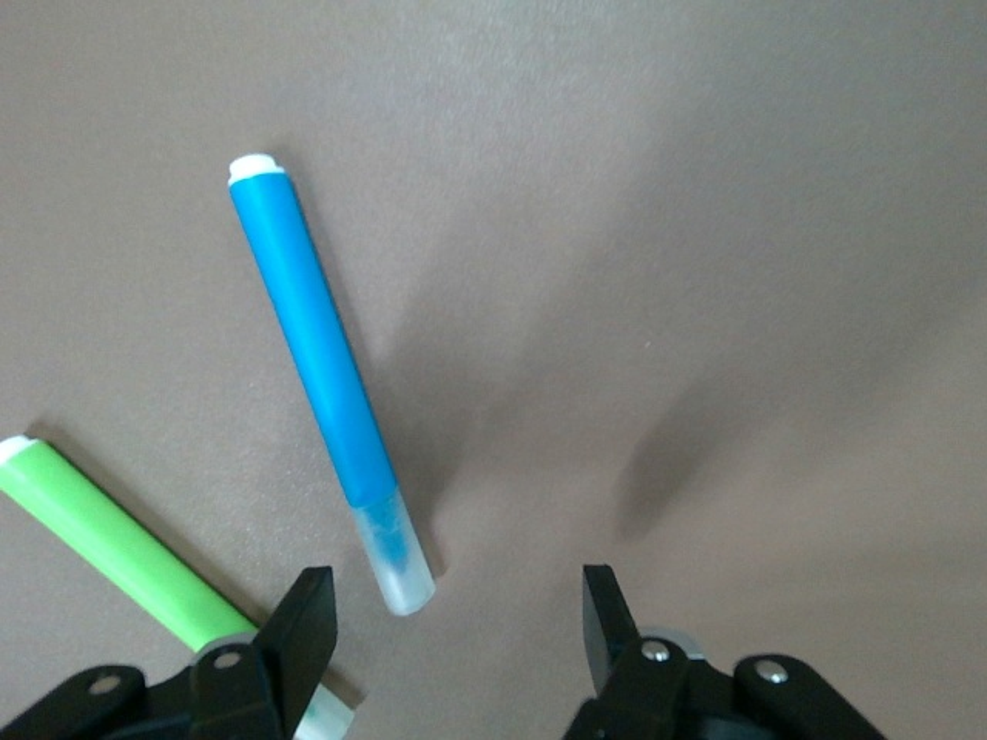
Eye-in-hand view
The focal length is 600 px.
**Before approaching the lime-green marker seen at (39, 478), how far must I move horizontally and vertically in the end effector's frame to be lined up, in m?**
0.117 meters to the left; 0.030 meters up

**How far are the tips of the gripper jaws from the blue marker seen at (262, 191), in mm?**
116 millimeters

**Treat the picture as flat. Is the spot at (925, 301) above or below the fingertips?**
above

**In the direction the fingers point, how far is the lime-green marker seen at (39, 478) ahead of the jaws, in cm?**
0.5 centimeters

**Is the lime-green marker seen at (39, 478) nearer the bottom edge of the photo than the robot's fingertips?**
no

